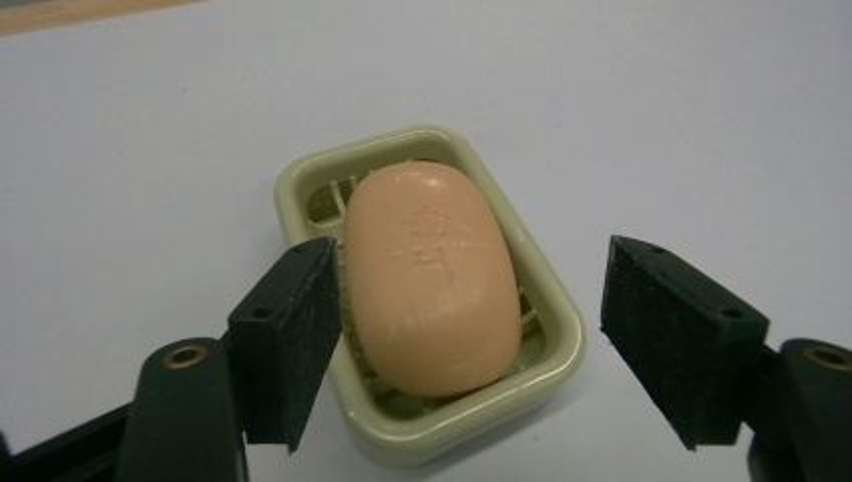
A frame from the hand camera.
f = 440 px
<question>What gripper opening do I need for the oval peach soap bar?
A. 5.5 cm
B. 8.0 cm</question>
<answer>A.</answer>
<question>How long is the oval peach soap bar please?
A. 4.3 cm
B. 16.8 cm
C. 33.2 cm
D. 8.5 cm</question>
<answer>D.</answer>
